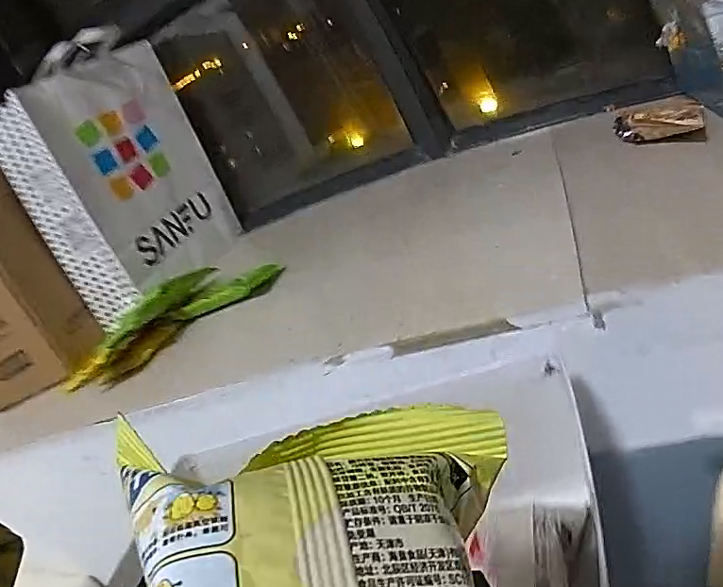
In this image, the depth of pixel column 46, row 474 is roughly 25in.
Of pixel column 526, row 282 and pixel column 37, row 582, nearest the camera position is pixel column 526, row 282.
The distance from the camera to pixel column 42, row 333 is 28in.
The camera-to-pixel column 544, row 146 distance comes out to 28in.
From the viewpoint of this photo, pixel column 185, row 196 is 36in away.
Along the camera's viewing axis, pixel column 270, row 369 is 18in out.
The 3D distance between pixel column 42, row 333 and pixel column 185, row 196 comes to 13in.
